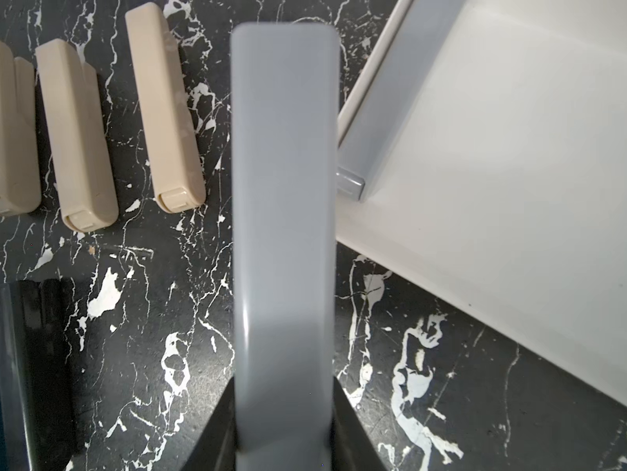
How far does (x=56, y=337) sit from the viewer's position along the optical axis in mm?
198

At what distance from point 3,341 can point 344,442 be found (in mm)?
262

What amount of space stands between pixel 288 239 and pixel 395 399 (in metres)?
0.161

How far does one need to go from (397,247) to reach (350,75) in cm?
12.2

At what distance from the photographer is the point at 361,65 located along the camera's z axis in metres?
0.199

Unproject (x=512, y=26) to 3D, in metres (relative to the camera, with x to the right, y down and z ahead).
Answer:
(0.129, -0.127, 0.187)

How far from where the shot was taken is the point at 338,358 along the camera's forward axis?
18.2cm

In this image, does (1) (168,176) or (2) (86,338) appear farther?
(2) (86,338)

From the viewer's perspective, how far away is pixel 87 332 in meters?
0.204

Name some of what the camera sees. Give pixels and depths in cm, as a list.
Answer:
- beige stapler (166, 122): 17.8 cm
- grey pruning pliers (285, 204): 6.2 cm
- storage box (512, 183): 17.9 cm

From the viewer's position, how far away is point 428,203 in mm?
183

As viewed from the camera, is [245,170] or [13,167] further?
[13,167]

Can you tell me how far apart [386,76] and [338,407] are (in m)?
0.157

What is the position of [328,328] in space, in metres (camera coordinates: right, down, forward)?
(0.003, 0.022, 0.066)

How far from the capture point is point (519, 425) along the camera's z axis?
0.552ft

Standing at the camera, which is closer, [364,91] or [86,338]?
[364,91]

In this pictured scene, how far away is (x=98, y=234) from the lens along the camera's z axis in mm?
211

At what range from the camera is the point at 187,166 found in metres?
0.181
